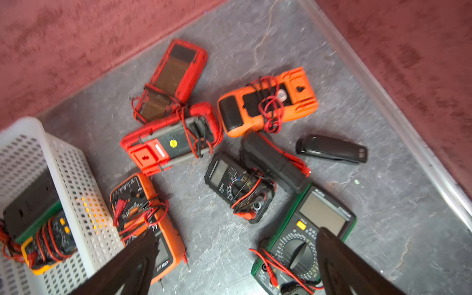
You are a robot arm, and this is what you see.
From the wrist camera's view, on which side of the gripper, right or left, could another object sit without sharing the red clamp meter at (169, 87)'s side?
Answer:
Right.
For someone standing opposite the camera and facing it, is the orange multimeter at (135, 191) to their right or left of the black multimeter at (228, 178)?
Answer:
Right.
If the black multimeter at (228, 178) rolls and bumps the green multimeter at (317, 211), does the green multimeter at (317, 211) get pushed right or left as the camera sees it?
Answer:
Right.
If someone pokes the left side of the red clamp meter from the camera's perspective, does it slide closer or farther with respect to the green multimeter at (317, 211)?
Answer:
Closer.
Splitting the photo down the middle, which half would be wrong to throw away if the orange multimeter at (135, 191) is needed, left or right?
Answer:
Left.
